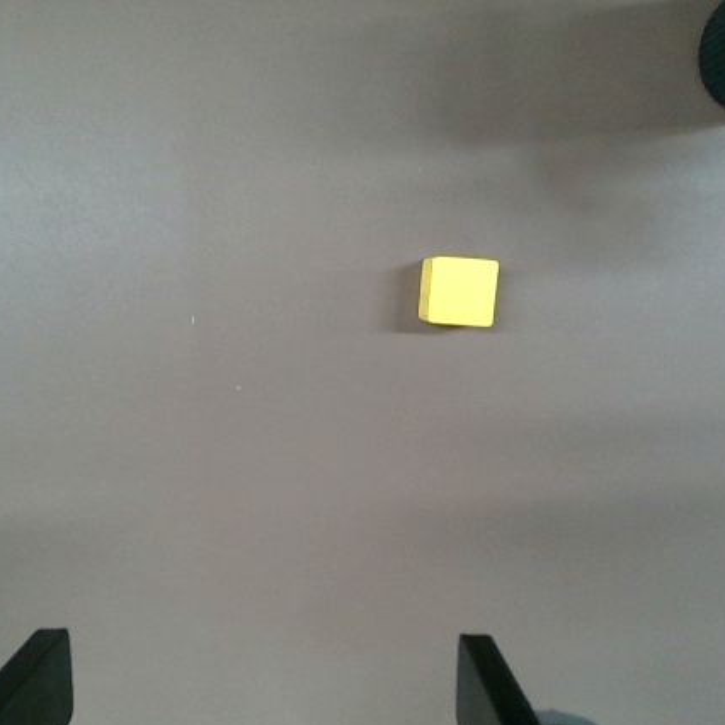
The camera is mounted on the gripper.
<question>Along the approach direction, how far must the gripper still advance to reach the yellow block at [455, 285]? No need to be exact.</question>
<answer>13 inches.</answer>
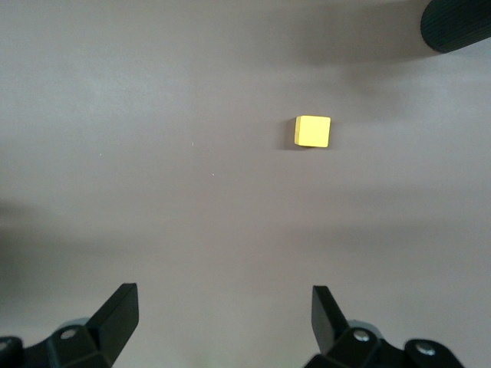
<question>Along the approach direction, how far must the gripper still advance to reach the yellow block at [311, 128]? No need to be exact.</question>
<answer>13 inches.</answer>
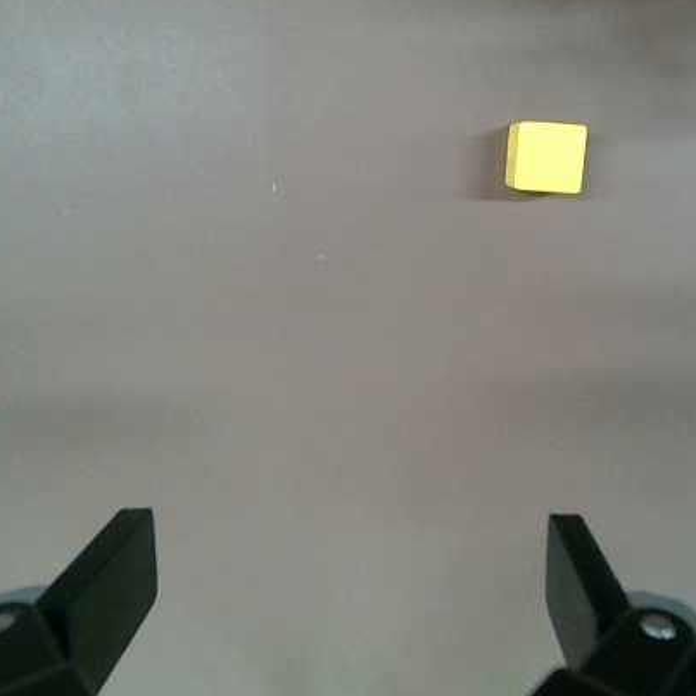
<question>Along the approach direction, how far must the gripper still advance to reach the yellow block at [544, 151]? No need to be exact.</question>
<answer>13 inches.</answer>
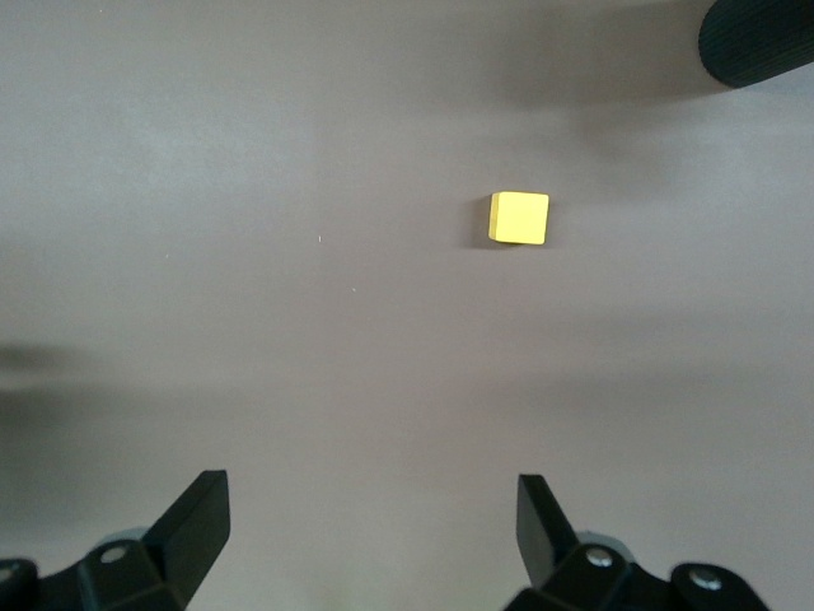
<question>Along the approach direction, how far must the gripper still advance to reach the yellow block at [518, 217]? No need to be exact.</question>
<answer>13 inches.</answer>
